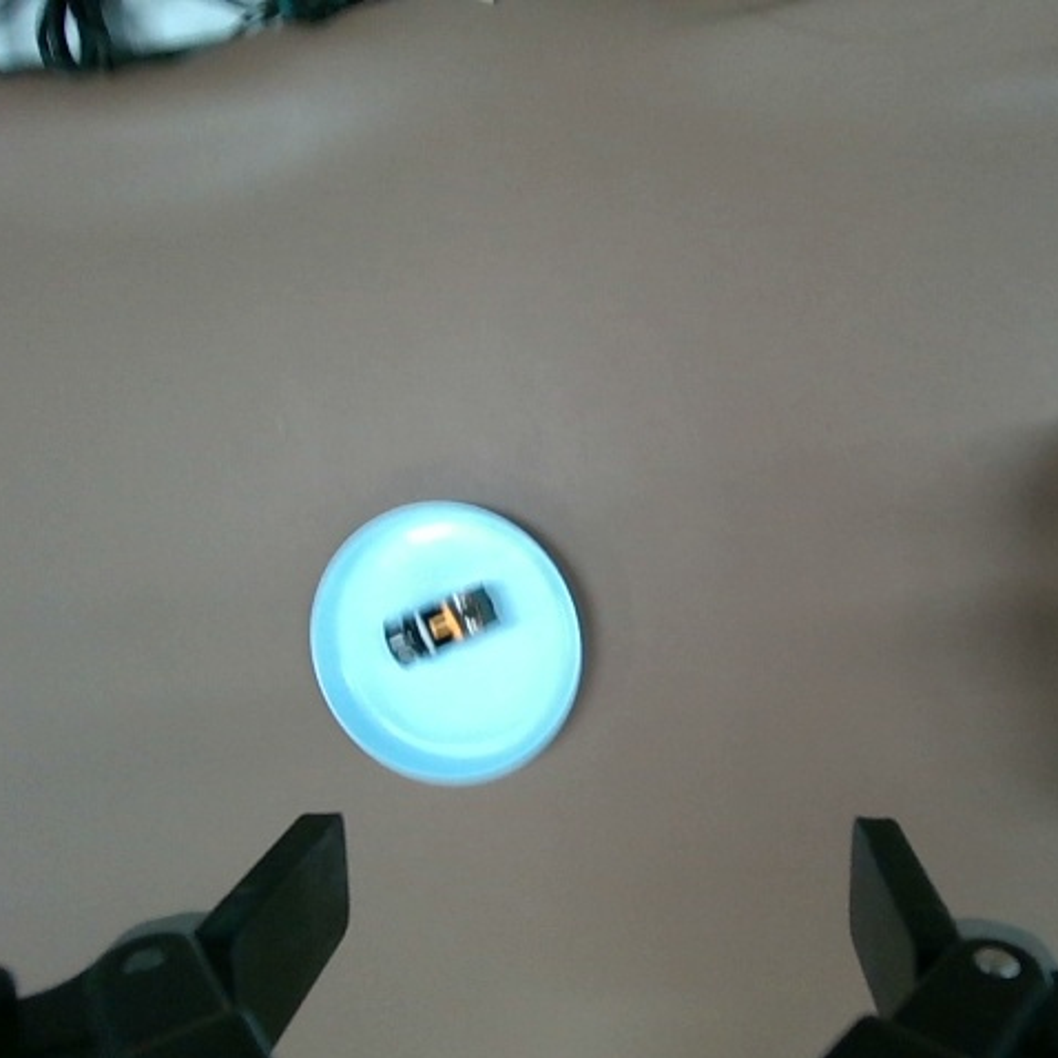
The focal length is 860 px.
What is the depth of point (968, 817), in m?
0.550
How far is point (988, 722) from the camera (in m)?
0.543
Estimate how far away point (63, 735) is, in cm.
62.5
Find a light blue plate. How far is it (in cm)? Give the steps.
Pixel: (461, 718)
Edge pixels: (445, 503), (445, 782)
Size in pixels = 782 - 503 = 279 px
Real size: about 18.7 cm
Depth = focal length * real size / size in pixels = 860 * 18.7 / 279 = 57.6 cm
